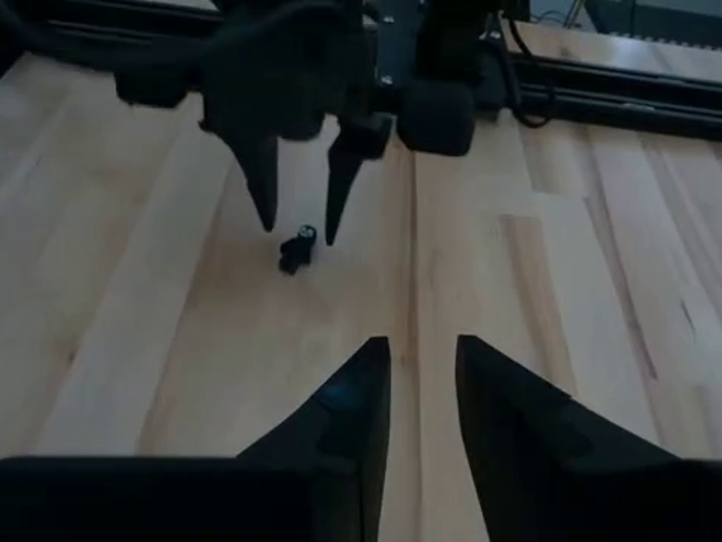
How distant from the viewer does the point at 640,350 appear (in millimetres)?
301

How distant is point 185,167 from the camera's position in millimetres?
357

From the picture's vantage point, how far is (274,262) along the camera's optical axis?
1.025 ft

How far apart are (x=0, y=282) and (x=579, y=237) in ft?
1.24

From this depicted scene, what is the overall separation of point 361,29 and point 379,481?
0.20m

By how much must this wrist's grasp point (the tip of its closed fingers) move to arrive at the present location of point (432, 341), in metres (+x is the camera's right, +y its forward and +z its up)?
(0.030, 0.181, -0.022)

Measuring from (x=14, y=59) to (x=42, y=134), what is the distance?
0.10 metres

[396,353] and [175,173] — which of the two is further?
[175,173]

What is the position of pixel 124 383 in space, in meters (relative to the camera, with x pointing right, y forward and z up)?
(-0.122, 0.254, -0.058)

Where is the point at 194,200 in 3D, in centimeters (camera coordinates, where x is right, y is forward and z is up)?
(-11.4, 33.8, 4.8)

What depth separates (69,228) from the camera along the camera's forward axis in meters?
0.31

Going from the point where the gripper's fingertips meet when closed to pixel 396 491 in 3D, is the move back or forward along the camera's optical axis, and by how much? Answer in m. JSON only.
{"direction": "forward", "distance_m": 0.127}

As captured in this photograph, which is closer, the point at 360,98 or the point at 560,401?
the point at 560,401

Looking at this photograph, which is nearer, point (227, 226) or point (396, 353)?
point (396, 353)

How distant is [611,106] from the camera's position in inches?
17.46

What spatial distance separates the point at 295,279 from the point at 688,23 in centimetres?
310.4

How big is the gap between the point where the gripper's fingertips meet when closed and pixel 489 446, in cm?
3.0

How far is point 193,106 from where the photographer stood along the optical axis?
1.321 ft

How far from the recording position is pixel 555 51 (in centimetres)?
50.4

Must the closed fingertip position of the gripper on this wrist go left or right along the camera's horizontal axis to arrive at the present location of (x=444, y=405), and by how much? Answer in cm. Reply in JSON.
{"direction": "right", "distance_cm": 3.3}

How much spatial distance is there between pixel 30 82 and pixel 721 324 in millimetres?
546

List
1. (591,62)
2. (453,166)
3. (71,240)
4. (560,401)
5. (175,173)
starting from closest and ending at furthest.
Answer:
(560,401)
(71,240)
(175,173)
(453,166)
(591,62)

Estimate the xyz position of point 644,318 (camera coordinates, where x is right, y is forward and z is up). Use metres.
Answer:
(0.187, 0.317, -0.031)

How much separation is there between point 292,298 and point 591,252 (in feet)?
0.71

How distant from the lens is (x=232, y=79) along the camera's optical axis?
21.2cm

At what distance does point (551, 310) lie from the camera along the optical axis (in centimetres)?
31.3

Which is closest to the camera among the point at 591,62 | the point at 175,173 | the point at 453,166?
the point at 175,173
